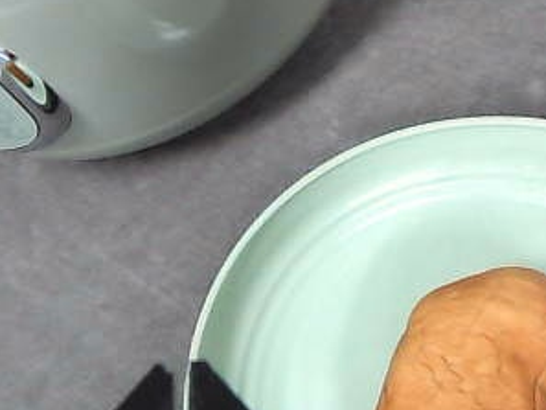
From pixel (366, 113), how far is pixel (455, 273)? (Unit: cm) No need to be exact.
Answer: 8
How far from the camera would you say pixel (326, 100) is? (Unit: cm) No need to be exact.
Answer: 36
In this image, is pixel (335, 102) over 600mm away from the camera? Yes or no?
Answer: No
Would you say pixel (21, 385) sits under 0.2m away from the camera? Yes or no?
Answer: No
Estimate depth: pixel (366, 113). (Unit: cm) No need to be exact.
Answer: 35
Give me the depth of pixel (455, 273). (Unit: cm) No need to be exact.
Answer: 31
